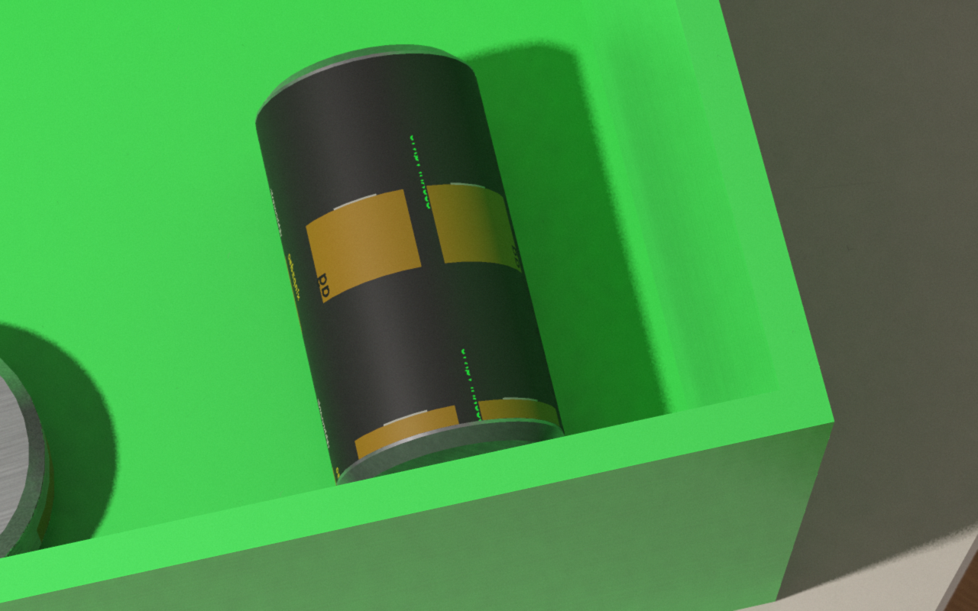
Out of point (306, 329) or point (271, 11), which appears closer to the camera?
point (306, 329)

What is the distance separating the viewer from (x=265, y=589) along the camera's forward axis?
2.980 feet

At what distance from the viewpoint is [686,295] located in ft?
3.326

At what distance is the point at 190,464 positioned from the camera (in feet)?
3.454

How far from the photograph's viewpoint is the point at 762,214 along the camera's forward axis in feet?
2.960

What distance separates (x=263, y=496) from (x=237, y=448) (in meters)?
0.017

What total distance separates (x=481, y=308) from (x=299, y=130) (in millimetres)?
76

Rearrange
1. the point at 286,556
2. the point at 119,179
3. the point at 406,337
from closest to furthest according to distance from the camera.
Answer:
the point at 286,556, the point at 406,337, the point at 119,179

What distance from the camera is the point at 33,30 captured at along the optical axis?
3.605 feet

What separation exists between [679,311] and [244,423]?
5.20 inches

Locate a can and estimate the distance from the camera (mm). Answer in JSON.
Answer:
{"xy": [403, 262], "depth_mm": 1004}

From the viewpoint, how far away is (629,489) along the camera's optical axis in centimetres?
89.9

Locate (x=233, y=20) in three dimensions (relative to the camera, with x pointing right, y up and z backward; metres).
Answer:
(-0.078, 0.087, -1.101)

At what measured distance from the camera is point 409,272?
1004 millimetres

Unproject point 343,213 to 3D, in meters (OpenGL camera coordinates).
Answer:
(-0.041, 0.026, -1.013)

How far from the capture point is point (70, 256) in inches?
42.30

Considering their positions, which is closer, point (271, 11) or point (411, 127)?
point (411, 127)

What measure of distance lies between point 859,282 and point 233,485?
196 millimetres
